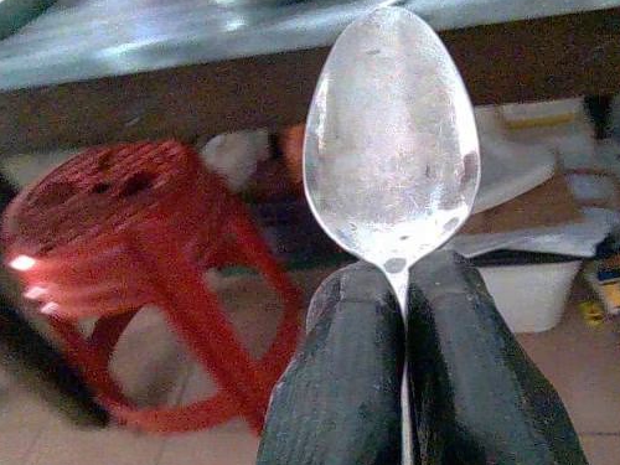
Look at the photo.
Operator: To pick up the metal spoon near (389,141), how wide is it across?
Robot: 4.6 centimetres.
